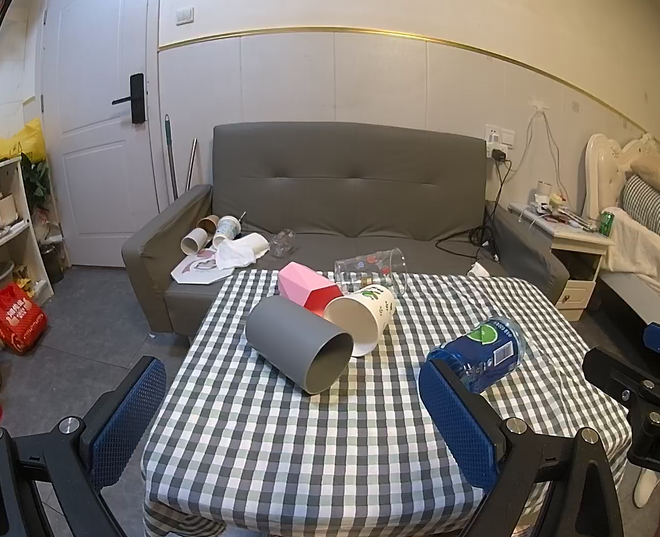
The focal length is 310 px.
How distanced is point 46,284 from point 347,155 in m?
1.719

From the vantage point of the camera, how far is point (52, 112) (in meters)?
1.061

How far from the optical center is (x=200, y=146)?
123.5 cm

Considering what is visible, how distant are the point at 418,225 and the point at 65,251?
2076 mm

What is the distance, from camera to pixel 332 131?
3.736 ft

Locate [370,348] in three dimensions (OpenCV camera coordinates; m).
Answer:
(0.046, 0.089, 0.337)

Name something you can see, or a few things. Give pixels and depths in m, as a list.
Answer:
- gray cup [298, 350]: 0.275 m
- white leaf-print cup [363, 318]: 0.337 m
- pink faceted cup [306, 287]: 0.375 m

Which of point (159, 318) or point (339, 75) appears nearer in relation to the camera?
point (159, 318)

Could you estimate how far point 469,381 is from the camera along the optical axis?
9.94 inches

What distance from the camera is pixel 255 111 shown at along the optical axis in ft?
3.861

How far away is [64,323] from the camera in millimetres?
1051

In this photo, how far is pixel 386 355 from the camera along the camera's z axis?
357mm

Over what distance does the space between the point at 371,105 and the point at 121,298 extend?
1.479 meters

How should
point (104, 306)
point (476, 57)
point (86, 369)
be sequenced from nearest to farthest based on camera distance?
point (86, 369), point (476, 57), point (104, 306)

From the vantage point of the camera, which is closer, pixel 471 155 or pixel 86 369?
pixel 86 369

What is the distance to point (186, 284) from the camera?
878mm

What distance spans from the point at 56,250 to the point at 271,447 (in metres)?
1.980

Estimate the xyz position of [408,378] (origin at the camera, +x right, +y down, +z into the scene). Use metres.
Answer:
(0.089, 0.121, 0.323)
